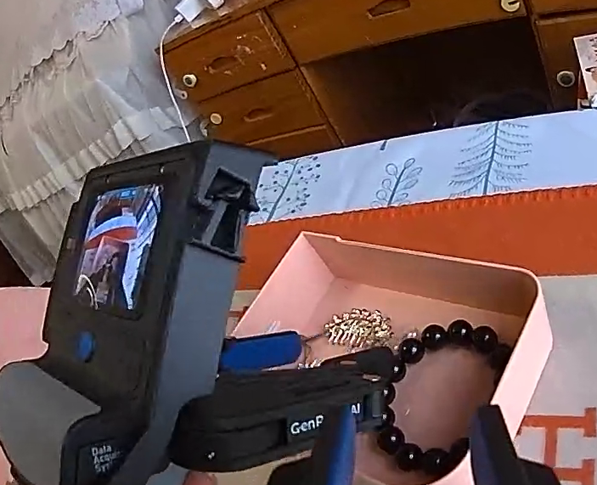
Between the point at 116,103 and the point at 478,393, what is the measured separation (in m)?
1.24

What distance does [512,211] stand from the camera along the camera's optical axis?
33.8cm

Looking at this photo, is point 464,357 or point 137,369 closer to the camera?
point 137,369

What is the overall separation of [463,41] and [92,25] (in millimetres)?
967

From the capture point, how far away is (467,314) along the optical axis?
0.982ft

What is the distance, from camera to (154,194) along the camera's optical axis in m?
0.17

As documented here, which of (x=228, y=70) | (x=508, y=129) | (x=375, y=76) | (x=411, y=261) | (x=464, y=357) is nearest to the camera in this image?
(x=464, y=357)

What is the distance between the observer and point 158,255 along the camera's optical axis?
15.6cm

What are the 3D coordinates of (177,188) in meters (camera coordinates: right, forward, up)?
(-0.039, 0.163, 0.017)

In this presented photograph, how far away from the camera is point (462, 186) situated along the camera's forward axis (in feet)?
1.27

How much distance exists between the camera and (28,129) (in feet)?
5.00

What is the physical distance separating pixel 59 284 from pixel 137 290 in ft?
0.20

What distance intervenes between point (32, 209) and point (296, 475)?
198.2 centimetres

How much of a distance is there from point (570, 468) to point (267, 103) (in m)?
1.09

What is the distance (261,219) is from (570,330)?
318mm

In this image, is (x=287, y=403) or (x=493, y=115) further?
(x=493, y=115)

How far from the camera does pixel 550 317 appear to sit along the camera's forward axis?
0.27 meters

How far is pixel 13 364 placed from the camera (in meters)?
0.18

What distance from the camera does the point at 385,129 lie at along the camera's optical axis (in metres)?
1.30

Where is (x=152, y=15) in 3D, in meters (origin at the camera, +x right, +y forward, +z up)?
(-0.419, 1.281, 0.608)

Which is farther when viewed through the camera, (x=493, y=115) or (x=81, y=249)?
(x=493, y=115)

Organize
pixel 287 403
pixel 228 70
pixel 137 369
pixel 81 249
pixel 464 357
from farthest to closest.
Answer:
pixel 228 70 > pixel 464 357 > pixel 81 249 > pixel 287 403 > pixel 137 369

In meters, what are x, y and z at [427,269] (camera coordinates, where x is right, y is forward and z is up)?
(0.076, 0.299, -0.016)
